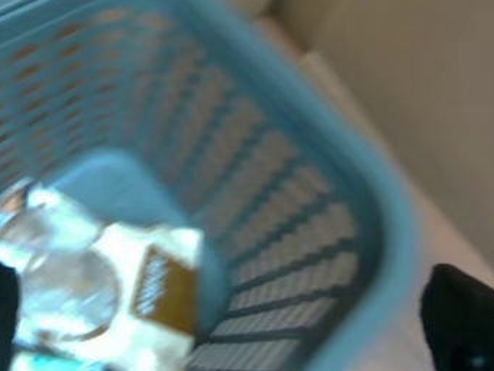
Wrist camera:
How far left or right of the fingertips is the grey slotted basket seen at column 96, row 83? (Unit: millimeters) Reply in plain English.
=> The side offset from the fingertips to the grey slotted basket works out to 106 millimeters to the left.
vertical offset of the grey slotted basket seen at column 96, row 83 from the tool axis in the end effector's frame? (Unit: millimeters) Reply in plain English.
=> The TCP, moving up or down in gripper coordinates to center on the grey slotted basket seen at column 96, row 83, needs to go 82 millimeters down.
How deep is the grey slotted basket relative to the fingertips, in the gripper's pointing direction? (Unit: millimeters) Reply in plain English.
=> The gripper's remaining advance to be level with the grey slotted basket is 315 millimeters.
